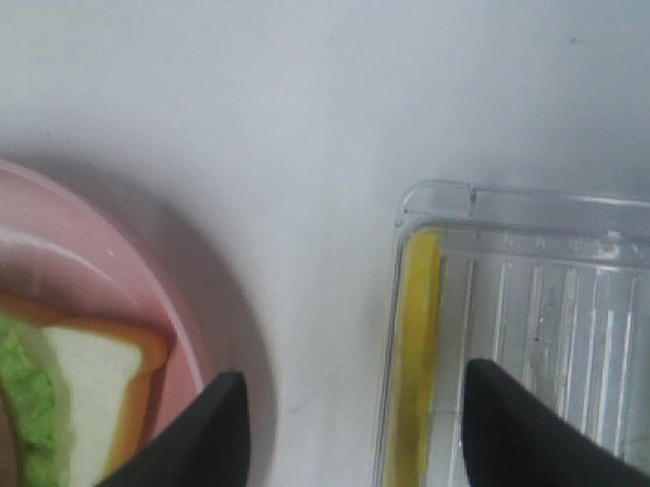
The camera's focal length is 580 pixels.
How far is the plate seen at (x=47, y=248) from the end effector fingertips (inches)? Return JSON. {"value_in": 6}
